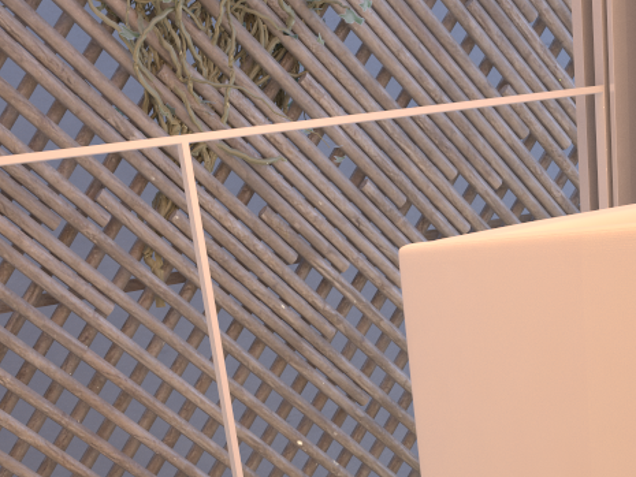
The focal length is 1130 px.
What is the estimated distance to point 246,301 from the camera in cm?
298

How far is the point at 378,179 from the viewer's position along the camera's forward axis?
3.20m

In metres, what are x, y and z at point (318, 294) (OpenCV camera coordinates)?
(0.00, 0.14, 3.09)

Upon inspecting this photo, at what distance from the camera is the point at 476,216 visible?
132 inches

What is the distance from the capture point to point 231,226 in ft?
9.75

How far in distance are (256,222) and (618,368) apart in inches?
87.8

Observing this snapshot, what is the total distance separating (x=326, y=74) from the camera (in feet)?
10.3

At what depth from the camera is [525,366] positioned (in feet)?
2.97

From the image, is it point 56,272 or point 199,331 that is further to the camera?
point 199,331

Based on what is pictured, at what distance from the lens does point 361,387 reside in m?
3.15

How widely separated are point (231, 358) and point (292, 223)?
149 centimetres

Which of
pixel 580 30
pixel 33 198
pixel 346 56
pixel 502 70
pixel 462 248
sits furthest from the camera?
pixel 502 70

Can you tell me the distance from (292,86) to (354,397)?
0.76 meters

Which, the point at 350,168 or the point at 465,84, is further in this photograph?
the point at 350,168

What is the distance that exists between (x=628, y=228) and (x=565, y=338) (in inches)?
3.9

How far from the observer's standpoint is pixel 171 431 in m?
2.91

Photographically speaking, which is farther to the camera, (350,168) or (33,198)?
(350,168)

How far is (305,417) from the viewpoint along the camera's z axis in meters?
3.12

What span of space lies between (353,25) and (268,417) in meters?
0.97

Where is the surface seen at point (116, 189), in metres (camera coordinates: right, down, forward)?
(-0.46, -0.10, 2.83)

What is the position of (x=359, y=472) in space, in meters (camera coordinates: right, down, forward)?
(0.12, 0.63, 3.20)

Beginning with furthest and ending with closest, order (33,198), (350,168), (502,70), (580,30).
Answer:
(350,168) → (502,70) → (33,198) → (580,30)

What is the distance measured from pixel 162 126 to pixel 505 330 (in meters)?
2.07
